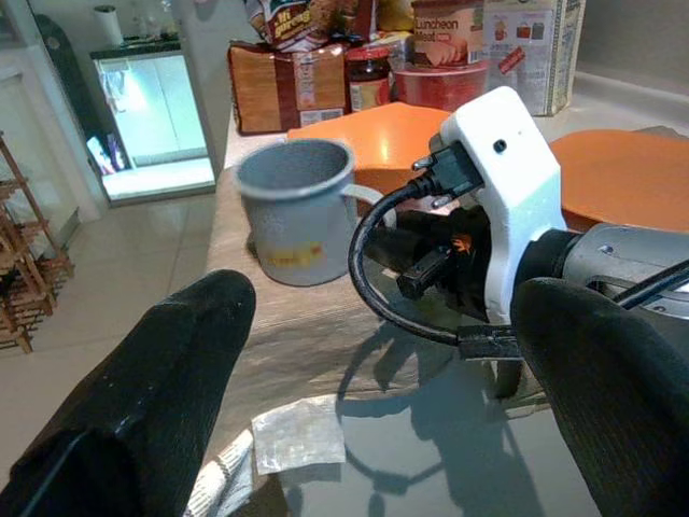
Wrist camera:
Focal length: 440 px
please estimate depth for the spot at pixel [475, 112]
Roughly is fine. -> Around 18 cm
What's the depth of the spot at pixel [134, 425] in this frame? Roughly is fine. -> Around 6 cm
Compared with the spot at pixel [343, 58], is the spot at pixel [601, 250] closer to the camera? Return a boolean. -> True
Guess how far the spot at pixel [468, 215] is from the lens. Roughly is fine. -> Around 22 cm
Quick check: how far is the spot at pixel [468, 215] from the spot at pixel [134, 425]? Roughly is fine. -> Around 19 cm
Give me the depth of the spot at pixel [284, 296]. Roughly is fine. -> Around 31 cm
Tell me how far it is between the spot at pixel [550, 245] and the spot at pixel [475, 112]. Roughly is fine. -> Around 7 cm
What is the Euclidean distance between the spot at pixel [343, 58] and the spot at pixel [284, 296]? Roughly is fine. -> Around 42 cm
